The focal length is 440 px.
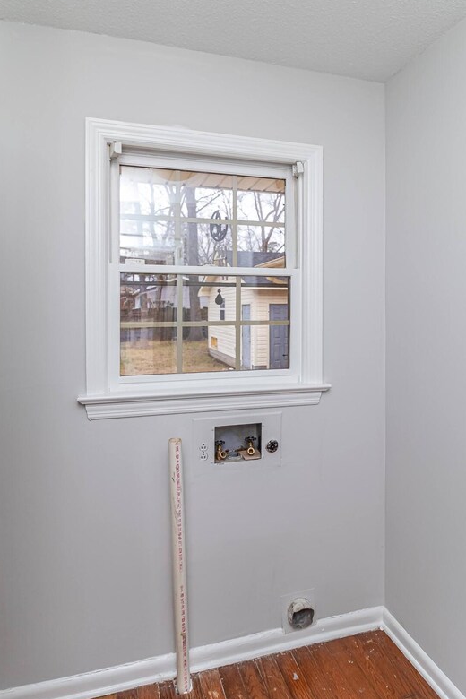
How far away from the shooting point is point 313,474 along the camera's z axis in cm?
203

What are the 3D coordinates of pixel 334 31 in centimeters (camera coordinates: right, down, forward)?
(39, -122, 162)

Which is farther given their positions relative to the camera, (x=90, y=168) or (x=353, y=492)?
(x=353, y=492)

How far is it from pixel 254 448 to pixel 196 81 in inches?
61.7

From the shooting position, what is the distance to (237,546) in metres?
1.95

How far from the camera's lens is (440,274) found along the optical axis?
174 cm

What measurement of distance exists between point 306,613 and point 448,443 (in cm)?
101

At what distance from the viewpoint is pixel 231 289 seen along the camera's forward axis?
1965mm

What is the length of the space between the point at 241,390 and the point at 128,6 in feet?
4.87

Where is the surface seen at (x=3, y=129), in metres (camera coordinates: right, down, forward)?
(-0.84, -0.81, 1.58)

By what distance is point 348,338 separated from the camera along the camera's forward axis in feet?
6.71

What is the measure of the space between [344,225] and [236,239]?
1.67ft

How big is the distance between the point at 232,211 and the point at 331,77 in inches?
29.7

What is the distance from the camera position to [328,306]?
2.00m

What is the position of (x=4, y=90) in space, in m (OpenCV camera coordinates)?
(-0.83, -0.94, 1.57)

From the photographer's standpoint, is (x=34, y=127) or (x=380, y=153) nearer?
(x=34, y=127)

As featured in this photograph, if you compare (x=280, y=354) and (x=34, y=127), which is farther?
(x=280, y=354)

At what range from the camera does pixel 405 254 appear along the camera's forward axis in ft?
6.33

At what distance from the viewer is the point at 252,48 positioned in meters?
1.73

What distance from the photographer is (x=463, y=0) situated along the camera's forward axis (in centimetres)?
145

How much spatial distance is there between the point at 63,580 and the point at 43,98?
1840 mm
